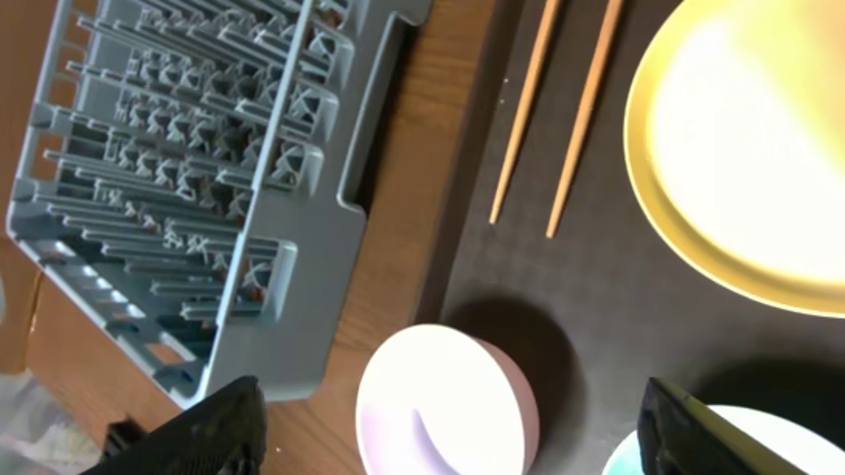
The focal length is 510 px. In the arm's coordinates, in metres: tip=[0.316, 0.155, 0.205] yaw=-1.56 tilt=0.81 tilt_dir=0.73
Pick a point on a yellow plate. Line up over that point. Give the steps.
Yellow plate: pixel (786, 129)
Going straight down, the gripper lands at: (671, 353)
Offset right in the image ≈ 0.059 m
Offset up in the image ≈ 0.110 m
Image right, in the arm's axes = (cos(yaw), sin(yaw)) = (cos(-1.56), sin(-1.56)) = (0.011, -1.000)
Image up, in the arm's axes = (-sin(yaw), cos(yaw)) = (1.000, 0.011)
Move = offset right × image right + offset up × image up = 0.059 × (0.011, -1.000) + 0.110 × (1.000, 0.011) = (0.111, -0.058) m
New position = tip + move = (0.316, 0.155) + (0.111, -0.058) = (0.427, 0.097) m
Length of the move = √(0.111² + (-0.058)²) = 0.125 m
Lined up before the move (within 0.02 m)? 0.125 ≥ 0.02, so no
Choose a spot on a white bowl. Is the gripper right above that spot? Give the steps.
White bowl: pixel (448, 422)
Going straight down, the gripper lands at: (671, 353)
Offset right in the image ≈ -0.142 m
Offset up in the image ≈ -0.052 m
Image right, in the arm's axes = (cos(yaw), sin(yaw)) = (cos(-1.56), sin(-1.56)) = (0.011, -1.000)
Image up, in the arm's axes = (-sin(yaw), cos(yaw)) = (1.000, 0.011)
Move = offset right × image right + offset up × image up = -0.142 × (0.011, -1.000) + (-0.052) × (1.000, 0.011) = (-0.054, 0.141) m
New position = tip + move = (0.316, 0.155) + (-0.054, 0.141) = (0.262, 0.296) m
Length of the move = √((-0.054)² + 0.141²) = 0.151 m
Lined up (within 0.02 m)? 0.151 ≥ 0.02, so no
